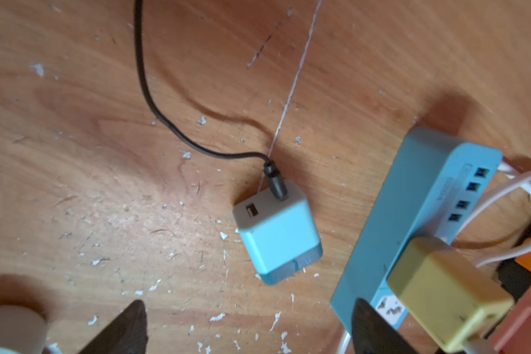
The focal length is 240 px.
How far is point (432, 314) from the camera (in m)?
0.138
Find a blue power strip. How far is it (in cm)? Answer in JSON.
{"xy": [442, 169], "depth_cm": 13.9}
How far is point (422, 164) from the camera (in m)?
0.149
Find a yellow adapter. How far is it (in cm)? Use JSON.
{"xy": [454, 301], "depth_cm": 12.8}
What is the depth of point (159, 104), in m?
0.110
